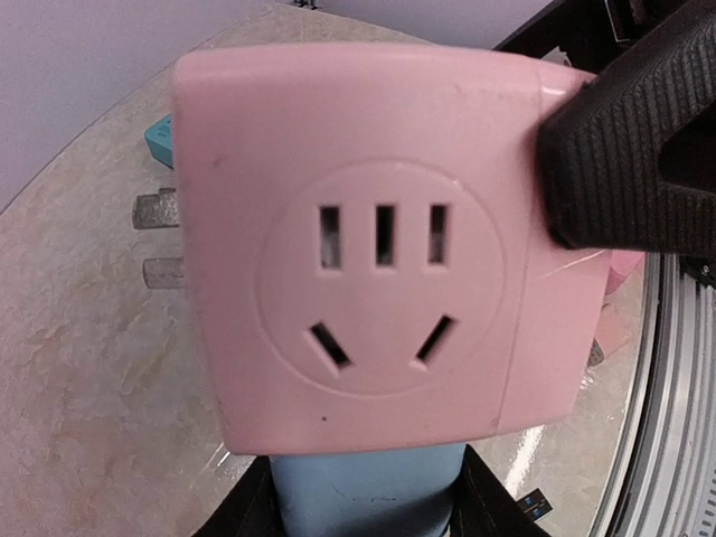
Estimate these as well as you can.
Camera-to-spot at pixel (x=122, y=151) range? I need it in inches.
roughly 15.9 inches
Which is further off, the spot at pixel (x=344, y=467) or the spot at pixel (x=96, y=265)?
the spot at pixel (x=96, y=265)
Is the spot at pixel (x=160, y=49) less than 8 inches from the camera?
no
